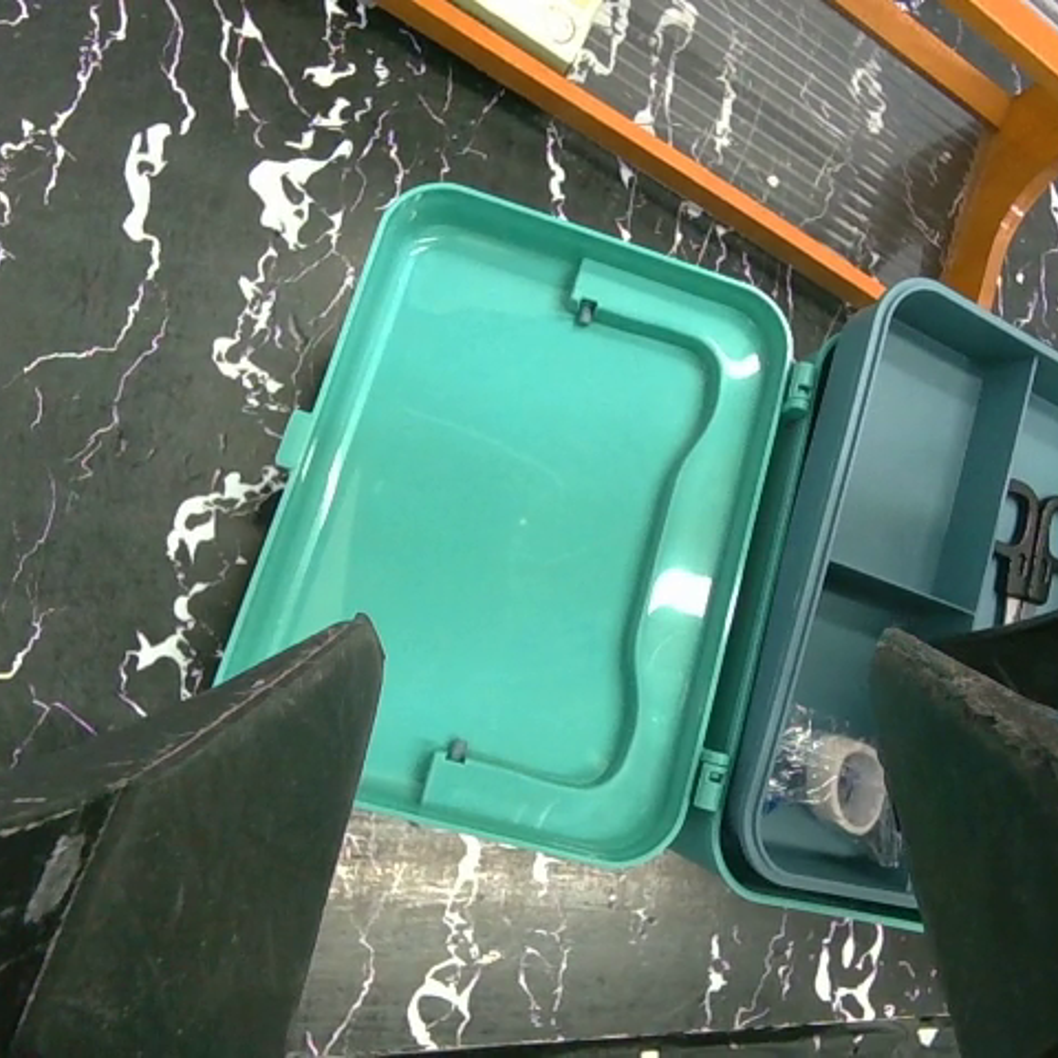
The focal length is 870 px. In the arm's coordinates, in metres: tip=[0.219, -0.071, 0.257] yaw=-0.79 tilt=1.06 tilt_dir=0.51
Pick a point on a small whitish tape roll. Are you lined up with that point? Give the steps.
Small whitish tape roll: pixel (845, 765)
Where the gripper would land if it went straight down: (422, 644)
Offset right in the image ≈ 0.141 m
Offset up in the image ≈ -0.042 m
Image right, in the arm's axes = (cos(yaw), sin(yaw)) = (cos(-0.79), sin(-0.79)) = (0.704, -0.710)
Image up, in the arm's axes = (-sin(yaw), cos(yaw)) = (0.710, 0.704)
Move = offset right × image right + offset up × image up = 0.141 × (0.704, -0.710) + (-0.042) × (0.710, 0.704) = (0.069, -0.130) m
Goal = tip + move = (0.219, -0.071) + (0.069, -0.130) = (0.288, -0.201) m
Distance to move = √(0.069² + (-0.130)²) = 0.147 m
Lined up (within 0.02 m)? 0.147 ≥ 0.02, so no
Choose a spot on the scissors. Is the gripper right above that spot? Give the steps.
Scissors: pixel (1030, 563)
Where the gripper would land if it went straight down: (422, 644)
Offset right in the image ≈ 0.240 m
Offset up in the image ≈ 0.034 m
Image right, in the arm's axes = (cos(yaw), sin(yaw)) = (cos(-0.79), sin(-0.79)) = (0.704, -0.710)
Image up, in the arm's axes = (-sin(yaw), cos(yaw)) = (0.710, 0.704)
Move = offset right × image right + offset up × image up = 0.240 × (0.704, -0.710) + 0.034 × (0.710, 0.704) = (0.193, -0.146) m
Goal = tip + move = (0.219, -0.071) + (0.193, -0.146) = (0.412, -0.217) m
Distance to move = √(0.193² + (-0.146)²) = 0.242 m
Lined up (within 0.02 m)? 0.242 ≥ 0.02, so no
